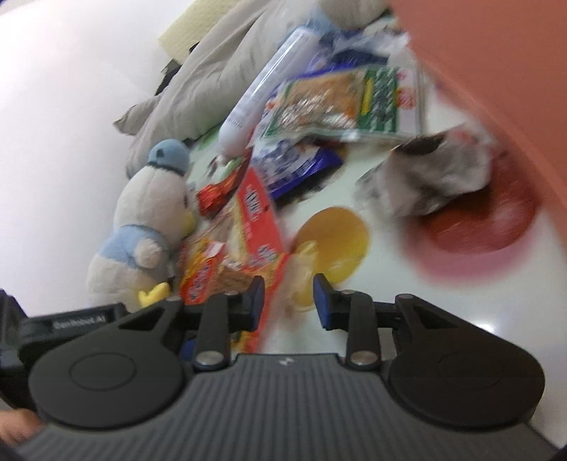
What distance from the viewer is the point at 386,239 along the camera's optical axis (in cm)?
16.3

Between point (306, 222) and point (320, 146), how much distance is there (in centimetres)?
7.5

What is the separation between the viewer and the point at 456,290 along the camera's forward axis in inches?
4.53

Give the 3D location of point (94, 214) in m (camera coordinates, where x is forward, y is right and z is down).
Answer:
(1.166, -1.055, -0.034)

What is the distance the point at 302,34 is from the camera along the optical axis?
0.308m

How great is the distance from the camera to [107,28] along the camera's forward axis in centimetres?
129.7

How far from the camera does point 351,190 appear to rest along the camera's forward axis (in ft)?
0.681

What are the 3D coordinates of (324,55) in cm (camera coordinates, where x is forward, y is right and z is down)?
(28.9, 4.8, -21.1)

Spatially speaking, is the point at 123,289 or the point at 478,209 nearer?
the point at 478,209

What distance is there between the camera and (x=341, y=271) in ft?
0.565

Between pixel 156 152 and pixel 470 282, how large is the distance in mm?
384

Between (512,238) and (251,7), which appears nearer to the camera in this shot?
(512,238)

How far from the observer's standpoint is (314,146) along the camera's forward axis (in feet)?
0.788

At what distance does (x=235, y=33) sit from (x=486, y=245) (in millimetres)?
665

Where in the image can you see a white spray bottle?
(259,103)

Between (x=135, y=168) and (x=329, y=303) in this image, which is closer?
(x=329, y=303)

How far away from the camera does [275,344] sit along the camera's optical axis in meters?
0.170

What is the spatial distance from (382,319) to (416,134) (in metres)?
0.162

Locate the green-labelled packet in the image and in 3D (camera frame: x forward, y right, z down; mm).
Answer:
(330, 103), at (226, 40, -109)
